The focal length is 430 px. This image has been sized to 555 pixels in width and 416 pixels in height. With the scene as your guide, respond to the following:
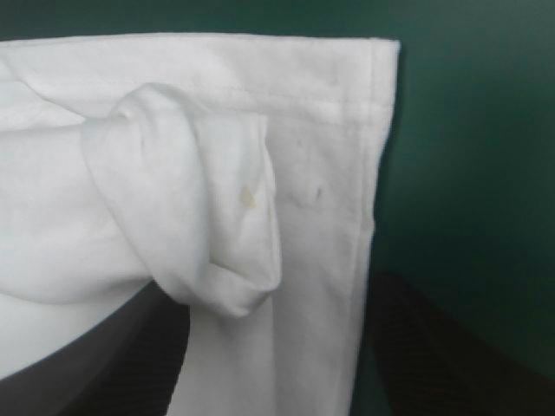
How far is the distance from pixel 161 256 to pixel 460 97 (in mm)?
85

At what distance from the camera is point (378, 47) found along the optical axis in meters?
0.109

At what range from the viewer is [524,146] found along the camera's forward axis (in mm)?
102

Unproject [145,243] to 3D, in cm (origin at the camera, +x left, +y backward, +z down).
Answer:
(3.4, -11.1, 1.4)

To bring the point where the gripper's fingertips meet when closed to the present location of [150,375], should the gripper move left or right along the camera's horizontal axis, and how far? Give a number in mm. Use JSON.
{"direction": "left", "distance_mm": 28}

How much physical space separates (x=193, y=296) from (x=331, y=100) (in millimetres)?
64

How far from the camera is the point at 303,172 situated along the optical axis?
0.123m

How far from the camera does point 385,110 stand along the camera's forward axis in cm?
11.0

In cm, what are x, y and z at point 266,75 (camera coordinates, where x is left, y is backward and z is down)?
(0.3, -12.4, -3.2)

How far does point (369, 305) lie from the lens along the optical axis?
0.399ft

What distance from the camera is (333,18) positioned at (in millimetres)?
117

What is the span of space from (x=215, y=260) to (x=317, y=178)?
1.45 inches

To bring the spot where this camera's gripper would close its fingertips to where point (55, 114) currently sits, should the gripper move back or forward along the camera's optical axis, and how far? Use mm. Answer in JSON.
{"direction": "forward", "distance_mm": 42}

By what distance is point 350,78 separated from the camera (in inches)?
4.44

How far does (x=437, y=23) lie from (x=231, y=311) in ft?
0.301

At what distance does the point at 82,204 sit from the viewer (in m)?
0.121

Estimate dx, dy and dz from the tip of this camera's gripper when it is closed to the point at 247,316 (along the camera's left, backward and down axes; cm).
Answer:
(1.0, -1.0, 0.8)

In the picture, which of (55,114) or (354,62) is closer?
(354,62)

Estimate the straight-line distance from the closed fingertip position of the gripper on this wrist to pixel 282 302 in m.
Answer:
0.009

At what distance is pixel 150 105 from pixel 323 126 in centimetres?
4.7

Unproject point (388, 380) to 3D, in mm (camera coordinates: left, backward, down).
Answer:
(-28, -108, 48)

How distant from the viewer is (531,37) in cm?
9.8

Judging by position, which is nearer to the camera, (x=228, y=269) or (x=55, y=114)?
(x=228, y=269)

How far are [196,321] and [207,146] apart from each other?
0.060 m
